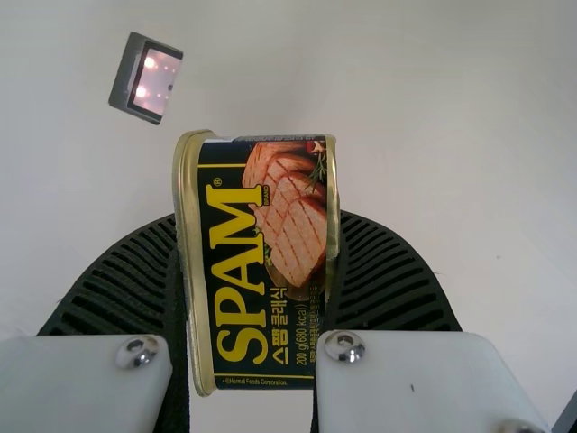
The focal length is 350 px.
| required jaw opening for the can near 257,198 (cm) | 5 |
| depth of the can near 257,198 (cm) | 10 |
